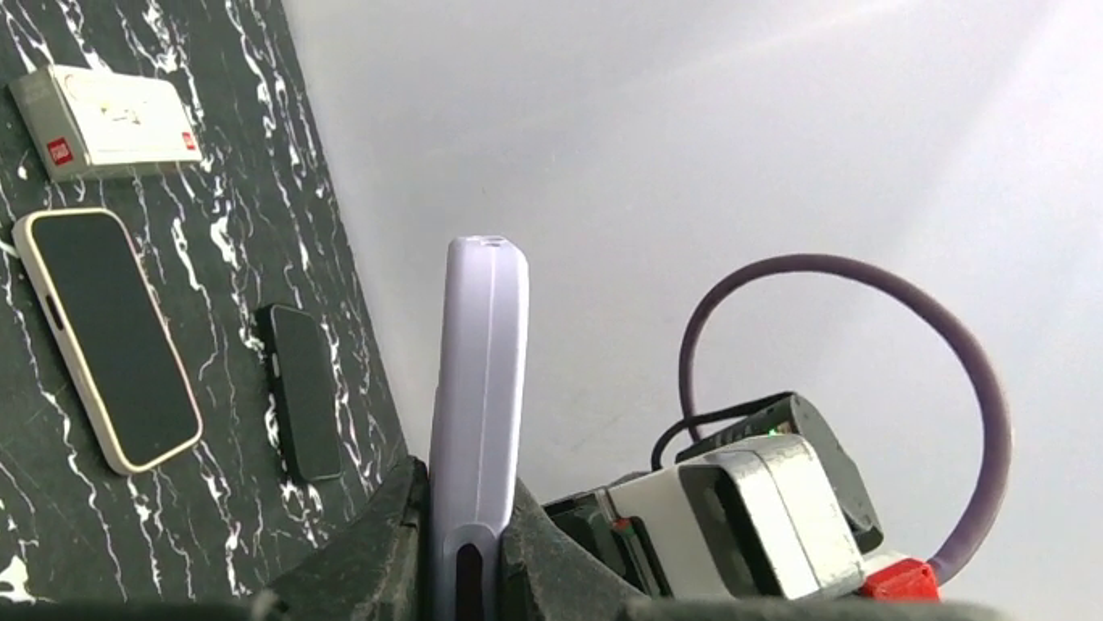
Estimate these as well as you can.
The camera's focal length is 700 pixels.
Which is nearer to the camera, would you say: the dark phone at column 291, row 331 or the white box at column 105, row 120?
the white box
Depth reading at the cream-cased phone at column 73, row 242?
roughly 38.5 centimeters
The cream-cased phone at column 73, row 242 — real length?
roughly 15.1 centimeters
